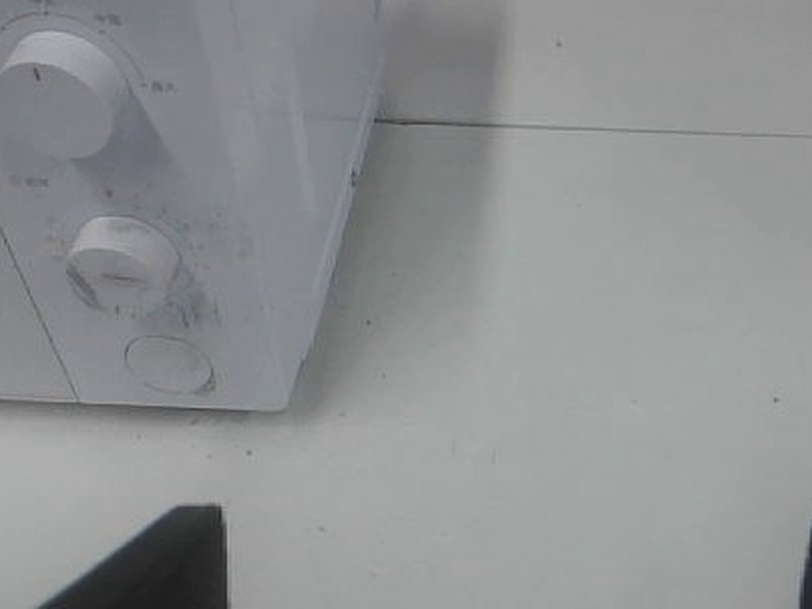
**How far must the end effector move forward until its tips are level with the round button at pixel (175,366), in m?**
Approximately 0.286 m

**Is the gap between the fingertips and the microwave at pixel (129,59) smaller than 0.4 m? (Y/N)**
Y

**How far in front of the end effector tip, along its axis, is the round knob at pixel (59,85), in m?**
Approximately 0.212 m

**up or down in the cam view to aim at the round knob at pixel (59,85)**
Up

